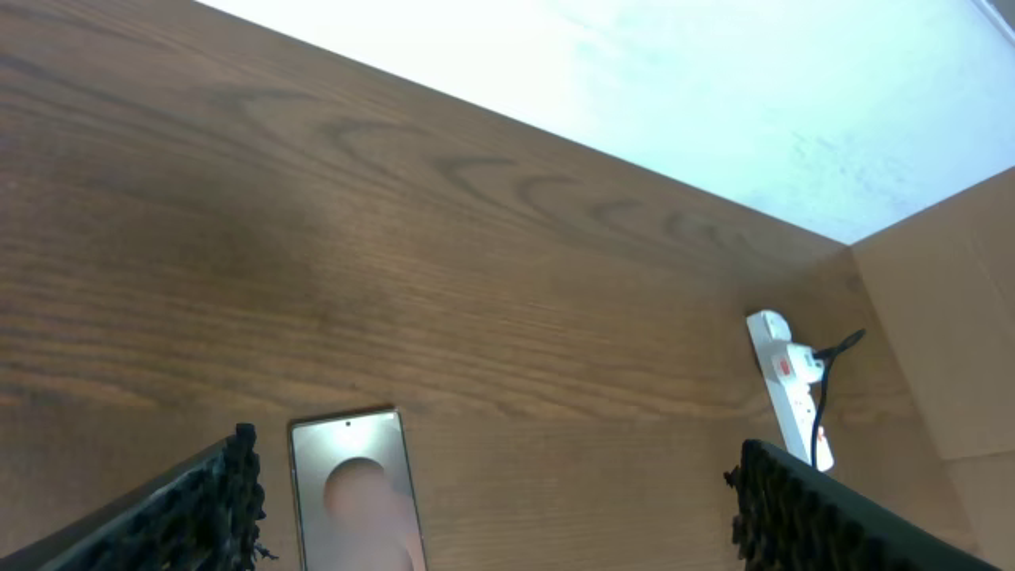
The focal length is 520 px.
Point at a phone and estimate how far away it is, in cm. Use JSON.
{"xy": [357, 521], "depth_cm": 34.0}
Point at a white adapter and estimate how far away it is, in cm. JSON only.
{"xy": [790, 367], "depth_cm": 63.0}
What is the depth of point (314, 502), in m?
0.332
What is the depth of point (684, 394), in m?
0.579
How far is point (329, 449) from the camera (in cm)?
34.7
